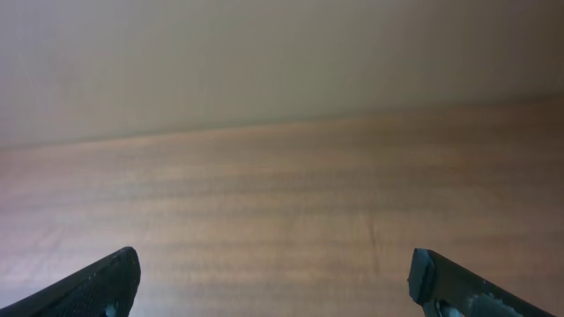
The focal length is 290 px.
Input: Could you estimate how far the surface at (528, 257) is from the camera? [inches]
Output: Around 11.6 in
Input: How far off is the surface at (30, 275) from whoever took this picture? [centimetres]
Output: Around 36.9 cm
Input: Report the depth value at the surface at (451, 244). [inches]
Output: Around 12.6 in
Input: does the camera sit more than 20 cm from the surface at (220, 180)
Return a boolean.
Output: True
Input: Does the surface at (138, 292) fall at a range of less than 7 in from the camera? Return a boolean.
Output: False
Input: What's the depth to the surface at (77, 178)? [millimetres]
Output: Around 557 mm
